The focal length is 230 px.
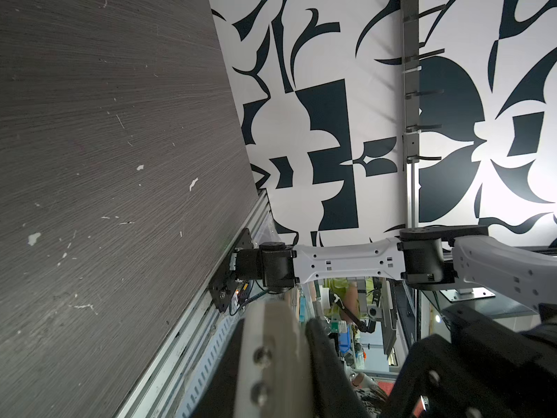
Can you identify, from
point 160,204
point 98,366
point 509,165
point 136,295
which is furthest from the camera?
point 509,165

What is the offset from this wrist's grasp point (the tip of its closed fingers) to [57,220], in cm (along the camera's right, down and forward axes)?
(-20.6, -3.7, 12.2)

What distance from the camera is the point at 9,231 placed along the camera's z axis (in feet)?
0.61

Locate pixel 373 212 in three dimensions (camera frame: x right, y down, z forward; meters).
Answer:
(0.296, 0.008, 0.735)

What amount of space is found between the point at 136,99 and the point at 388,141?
59.8 cm

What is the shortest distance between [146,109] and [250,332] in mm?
355

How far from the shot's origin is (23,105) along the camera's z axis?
198 mm

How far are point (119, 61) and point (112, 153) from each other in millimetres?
117

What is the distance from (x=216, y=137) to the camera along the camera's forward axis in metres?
0.51

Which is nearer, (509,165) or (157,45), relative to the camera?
(157,45)

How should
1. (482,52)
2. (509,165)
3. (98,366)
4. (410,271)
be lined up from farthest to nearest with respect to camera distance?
1. (509,165)
2. (482,52)
3. (410,271)
4. (98,366)

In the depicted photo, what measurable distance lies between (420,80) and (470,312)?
0.59m

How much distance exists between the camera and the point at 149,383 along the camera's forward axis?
0.30 metres

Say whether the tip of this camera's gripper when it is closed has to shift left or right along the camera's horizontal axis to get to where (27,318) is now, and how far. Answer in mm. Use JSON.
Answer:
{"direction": "left", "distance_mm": 205}

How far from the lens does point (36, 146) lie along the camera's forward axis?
206 millimetres

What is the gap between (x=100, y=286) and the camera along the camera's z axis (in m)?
0.25

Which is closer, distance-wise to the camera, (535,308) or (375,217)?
(535,308)

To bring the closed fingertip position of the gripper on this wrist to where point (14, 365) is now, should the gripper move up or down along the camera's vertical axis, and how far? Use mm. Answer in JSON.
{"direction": "down", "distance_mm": 66}

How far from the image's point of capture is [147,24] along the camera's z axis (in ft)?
1.12

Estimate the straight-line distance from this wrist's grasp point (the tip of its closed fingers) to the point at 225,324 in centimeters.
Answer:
41.8

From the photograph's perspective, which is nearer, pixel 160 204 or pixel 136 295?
pixel 136 295

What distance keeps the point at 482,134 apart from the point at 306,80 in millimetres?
464

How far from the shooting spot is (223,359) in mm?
69

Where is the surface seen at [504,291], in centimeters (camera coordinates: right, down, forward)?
(27.2, 9.3, 28.7)

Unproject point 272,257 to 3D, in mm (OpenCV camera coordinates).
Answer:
(-11, 87, 460)

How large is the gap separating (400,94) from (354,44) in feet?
0.54

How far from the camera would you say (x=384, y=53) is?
0.56 meters
